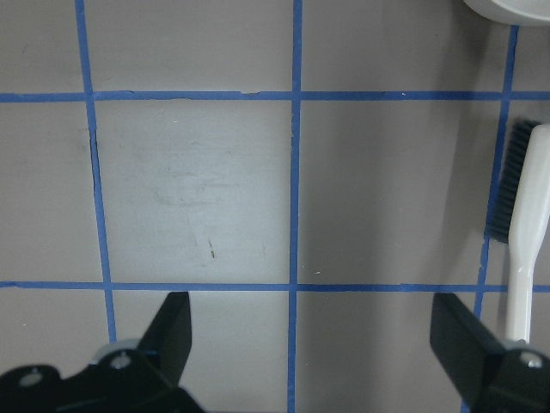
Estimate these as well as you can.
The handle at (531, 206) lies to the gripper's right.
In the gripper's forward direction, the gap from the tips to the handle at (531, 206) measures 280 millimetres.
